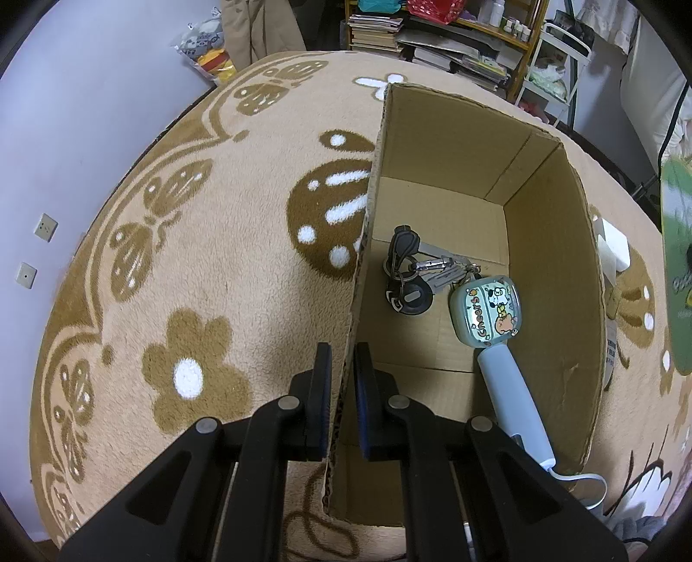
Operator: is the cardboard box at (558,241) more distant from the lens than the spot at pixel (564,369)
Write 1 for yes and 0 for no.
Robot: 1
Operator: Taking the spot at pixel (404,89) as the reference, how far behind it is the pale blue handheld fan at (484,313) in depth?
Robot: Around 1.5 in.
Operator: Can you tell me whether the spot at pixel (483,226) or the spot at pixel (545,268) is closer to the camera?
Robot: The spot at pixel (545,268).
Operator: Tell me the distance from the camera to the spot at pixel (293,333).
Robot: Around 7.9 in.
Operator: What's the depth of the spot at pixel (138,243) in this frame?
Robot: Around 9.5 in.
